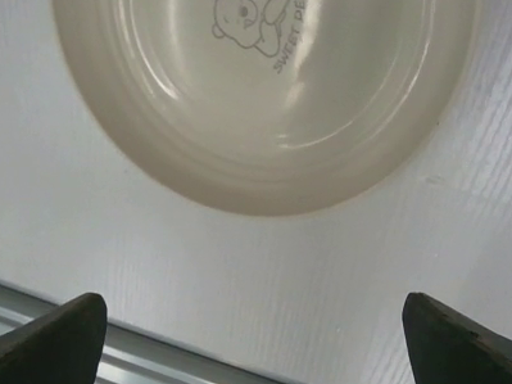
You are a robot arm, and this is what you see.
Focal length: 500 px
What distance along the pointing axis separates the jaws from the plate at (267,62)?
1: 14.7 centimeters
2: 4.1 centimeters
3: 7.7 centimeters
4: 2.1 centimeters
1
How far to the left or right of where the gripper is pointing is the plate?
0.5 centimeters right.
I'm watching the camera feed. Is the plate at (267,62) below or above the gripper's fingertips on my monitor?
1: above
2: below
1
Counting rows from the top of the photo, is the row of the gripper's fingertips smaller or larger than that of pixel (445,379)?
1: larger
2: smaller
2
